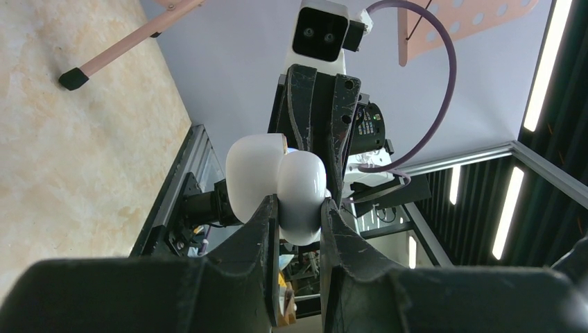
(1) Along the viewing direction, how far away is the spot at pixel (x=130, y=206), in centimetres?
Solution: 43cm.
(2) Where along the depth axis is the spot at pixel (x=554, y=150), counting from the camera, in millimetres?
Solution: 2243mm.
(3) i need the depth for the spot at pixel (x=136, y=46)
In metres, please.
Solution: 0.55m.
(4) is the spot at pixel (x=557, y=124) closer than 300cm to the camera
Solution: Yes.
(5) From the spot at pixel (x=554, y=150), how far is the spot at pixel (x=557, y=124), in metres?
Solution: 0.22m.
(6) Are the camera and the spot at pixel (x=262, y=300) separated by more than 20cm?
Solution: No.
